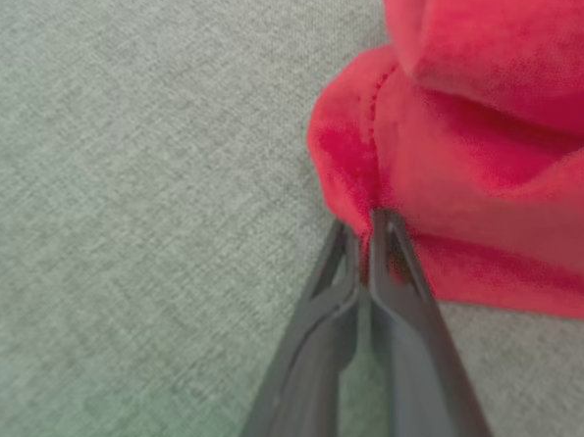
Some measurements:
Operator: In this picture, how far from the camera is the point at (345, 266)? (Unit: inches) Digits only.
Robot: 3.5
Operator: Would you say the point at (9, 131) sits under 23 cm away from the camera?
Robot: yes
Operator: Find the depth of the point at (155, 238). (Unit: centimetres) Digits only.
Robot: 10.8
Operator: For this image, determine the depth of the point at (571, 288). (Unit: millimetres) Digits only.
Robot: 91
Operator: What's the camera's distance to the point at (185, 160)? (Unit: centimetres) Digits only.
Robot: 11.8
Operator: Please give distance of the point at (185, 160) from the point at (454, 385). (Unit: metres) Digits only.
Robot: 0.082
